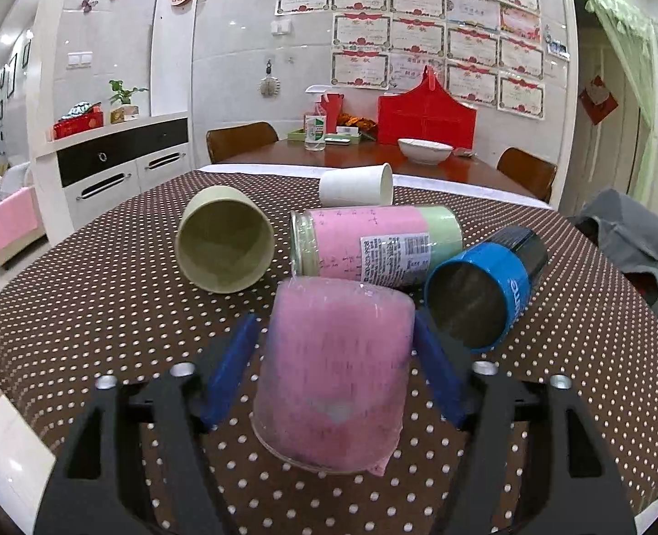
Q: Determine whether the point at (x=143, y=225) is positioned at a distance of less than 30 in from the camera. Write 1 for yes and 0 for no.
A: 1
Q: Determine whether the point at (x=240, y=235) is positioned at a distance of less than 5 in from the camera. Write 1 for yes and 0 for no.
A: 0
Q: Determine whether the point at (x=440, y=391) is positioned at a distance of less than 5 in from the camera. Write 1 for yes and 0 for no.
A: 1
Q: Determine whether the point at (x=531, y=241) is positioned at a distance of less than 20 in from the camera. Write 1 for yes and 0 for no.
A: 1
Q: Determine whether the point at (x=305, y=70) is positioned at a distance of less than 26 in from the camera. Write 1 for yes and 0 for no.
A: 0
